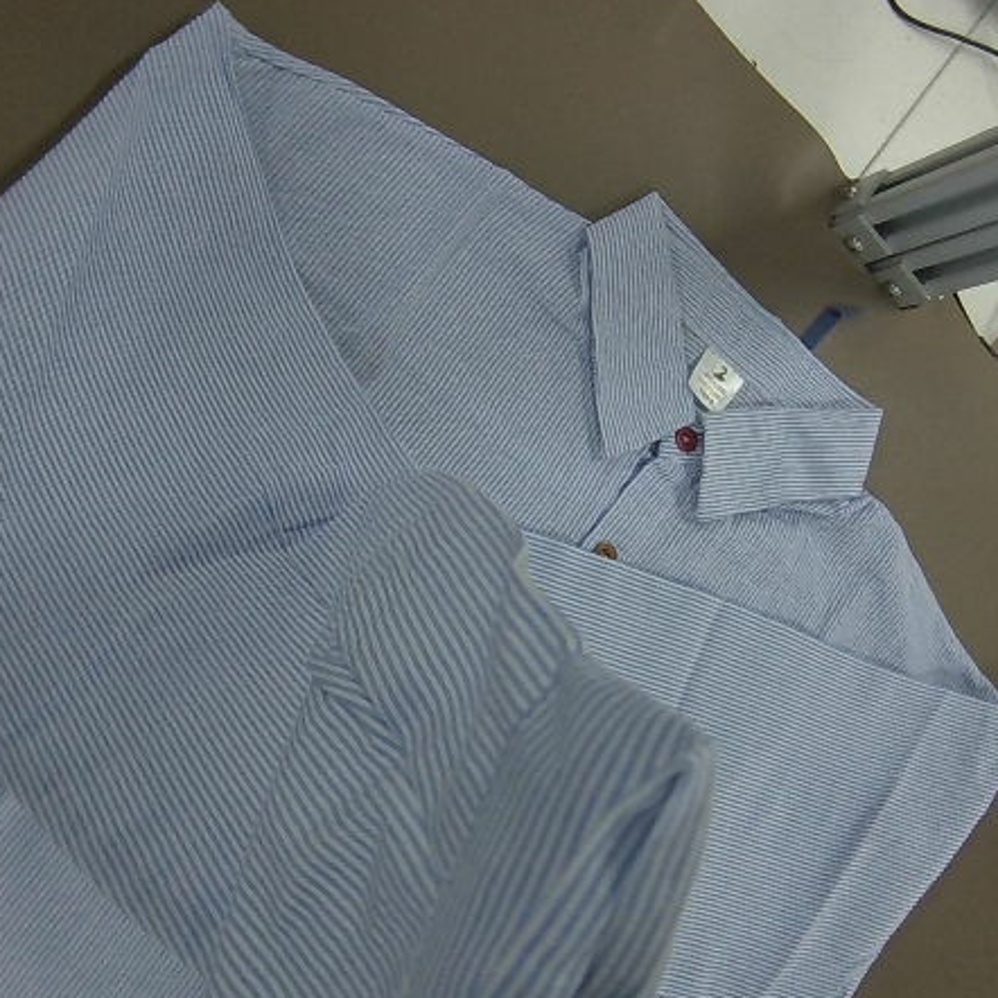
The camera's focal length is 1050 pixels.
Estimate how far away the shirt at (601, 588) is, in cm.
48.7
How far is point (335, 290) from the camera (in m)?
0.440
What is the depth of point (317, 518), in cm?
42.5
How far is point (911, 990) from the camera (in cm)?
56.5
